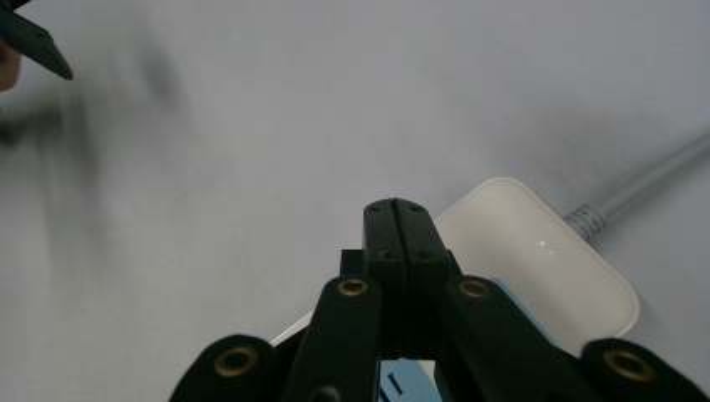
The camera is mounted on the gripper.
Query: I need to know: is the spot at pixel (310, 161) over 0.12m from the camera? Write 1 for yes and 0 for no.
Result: 1
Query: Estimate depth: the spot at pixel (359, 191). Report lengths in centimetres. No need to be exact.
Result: approximately 19cm
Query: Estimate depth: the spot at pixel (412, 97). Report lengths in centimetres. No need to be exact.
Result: approximately 21cm
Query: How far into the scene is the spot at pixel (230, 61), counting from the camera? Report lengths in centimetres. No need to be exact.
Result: approximately 26cm
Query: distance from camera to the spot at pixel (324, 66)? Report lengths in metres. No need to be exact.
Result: approximately 0.23m
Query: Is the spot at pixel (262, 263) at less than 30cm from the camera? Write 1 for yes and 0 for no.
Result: 1
